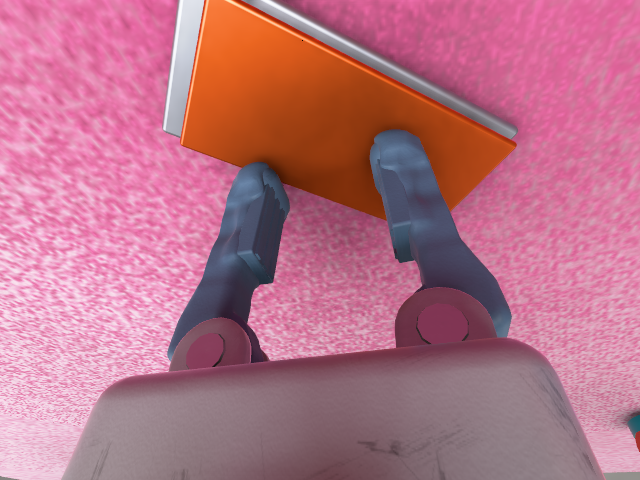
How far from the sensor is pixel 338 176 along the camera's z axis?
12.5cm

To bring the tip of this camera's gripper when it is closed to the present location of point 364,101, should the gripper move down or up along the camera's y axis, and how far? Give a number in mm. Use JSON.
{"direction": "up", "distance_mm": 19}

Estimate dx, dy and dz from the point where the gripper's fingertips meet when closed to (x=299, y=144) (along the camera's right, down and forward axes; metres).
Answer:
(-0.009, -0.009, -0.006)

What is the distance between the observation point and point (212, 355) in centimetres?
7.3

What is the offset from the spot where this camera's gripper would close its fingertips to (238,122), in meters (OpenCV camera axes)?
(-0.029, -0.015, -0.011)

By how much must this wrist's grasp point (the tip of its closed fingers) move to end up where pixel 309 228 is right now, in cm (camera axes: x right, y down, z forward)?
(-0.8, 1.8, 4.0)

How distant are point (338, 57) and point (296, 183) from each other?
0.046 metres

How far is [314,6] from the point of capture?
3.75 inches

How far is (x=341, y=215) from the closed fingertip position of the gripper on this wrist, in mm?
36

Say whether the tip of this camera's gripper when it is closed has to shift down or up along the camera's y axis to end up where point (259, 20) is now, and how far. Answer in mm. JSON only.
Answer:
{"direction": "up", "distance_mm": 34}

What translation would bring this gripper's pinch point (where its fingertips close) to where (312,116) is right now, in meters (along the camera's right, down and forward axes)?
(-0.005, -0.016, -0.013)

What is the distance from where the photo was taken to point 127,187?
144 millimetres

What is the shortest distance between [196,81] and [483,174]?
101 mm

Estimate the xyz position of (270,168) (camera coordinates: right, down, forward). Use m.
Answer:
(-0.017, -0.025, 0.118)

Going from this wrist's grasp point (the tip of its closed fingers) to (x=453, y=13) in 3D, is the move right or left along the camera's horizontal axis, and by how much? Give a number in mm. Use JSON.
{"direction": "right", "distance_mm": 35}

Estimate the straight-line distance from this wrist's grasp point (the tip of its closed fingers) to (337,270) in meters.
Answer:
0.075

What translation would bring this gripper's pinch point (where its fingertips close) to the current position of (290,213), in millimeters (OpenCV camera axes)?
(-16, 11, 33)

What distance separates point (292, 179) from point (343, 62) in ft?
0.146

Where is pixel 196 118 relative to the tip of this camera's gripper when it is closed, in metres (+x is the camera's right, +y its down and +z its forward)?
(-0.042, -0.016, -0.012)

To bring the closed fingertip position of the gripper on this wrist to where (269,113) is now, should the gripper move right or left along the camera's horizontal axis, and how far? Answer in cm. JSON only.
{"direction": "left", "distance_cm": 1.8}
